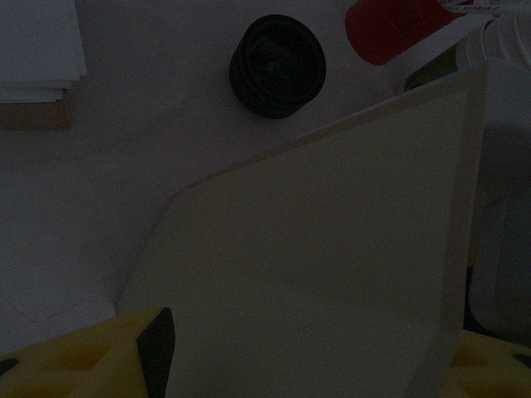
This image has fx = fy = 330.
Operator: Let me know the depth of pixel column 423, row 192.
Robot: Roughly 0.07 m from the viewpoint.
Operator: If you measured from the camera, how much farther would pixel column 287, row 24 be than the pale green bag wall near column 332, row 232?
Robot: 0.23 m, approximately.
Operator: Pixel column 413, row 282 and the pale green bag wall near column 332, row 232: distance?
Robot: Around 0.03 m.
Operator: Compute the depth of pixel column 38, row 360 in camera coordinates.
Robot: Pixel column 38, row 360 sits about 0.06 m away.
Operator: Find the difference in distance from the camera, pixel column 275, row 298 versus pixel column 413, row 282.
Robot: Approximately 0.03 m.
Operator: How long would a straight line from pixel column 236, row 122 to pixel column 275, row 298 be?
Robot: Just about 0.27 m.
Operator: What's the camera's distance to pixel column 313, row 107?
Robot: Approximately 0.39 m.
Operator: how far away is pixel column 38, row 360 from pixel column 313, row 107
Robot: Just about 0.38 m.
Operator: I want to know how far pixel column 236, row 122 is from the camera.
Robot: Its depth is about 0.34 m.
